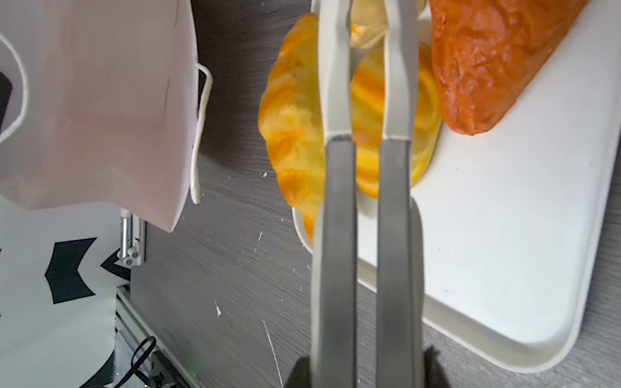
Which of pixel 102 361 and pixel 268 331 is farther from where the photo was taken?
pixel 102 361

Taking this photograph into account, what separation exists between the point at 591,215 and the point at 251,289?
0.33 meters

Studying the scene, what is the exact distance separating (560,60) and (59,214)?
777mm

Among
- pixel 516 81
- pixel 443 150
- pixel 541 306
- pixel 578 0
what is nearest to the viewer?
pixel 578 0

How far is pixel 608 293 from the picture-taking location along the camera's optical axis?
0.559 feet

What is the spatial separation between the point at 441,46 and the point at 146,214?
30.1cm

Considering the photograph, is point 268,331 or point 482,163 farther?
point 268,331

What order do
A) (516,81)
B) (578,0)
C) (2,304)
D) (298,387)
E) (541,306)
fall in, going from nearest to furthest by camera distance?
(298,387), (578,0), (516,81), (541,306), (2,304)

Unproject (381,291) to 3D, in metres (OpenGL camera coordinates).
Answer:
(0.015, -0.018, -0.082)

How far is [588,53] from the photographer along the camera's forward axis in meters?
0.16

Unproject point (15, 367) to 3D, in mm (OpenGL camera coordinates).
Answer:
(-462, -252, -745)

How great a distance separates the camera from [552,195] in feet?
0.60

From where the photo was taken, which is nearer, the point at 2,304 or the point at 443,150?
the point at 443,150

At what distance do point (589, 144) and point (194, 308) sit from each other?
0.48 m

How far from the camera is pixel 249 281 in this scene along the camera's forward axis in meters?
0.43

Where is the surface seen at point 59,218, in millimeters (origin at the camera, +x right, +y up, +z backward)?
(-408, -31, -738)

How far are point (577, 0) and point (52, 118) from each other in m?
0.38

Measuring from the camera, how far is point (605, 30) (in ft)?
0.51

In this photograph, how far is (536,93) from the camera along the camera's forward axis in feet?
0.60

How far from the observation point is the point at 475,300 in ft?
0.73

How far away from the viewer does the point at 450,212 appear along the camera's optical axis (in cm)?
23.2

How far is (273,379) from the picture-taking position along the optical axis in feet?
1.32

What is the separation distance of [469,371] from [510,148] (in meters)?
0.12
